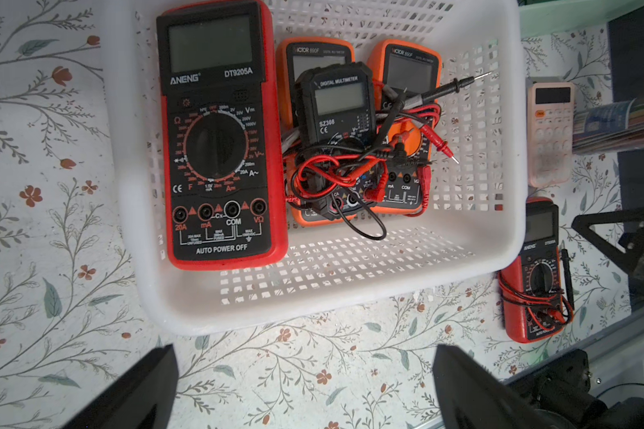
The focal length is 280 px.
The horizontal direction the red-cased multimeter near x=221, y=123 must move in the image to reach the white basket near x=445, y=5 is right.
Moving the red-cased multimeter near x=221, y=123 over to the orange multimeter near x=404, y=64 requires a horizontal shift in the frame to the right.
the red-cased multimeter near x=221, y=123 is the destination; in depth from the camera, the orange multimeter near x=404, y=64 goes closer
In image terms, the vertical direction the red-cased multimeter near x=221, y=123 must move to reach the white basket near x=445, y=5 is up.
